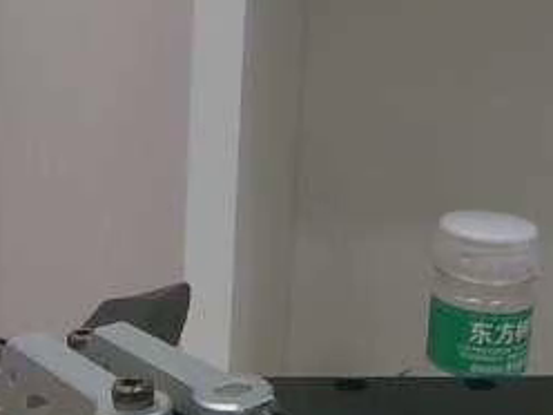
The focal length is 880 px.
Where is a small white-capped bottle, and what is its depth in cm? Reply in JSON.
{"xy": [482, 295], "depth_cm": 32.8}
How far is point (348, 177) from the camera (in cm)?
55.1
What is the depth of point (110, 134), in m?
0.56
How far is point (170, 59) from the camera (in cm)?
55.2
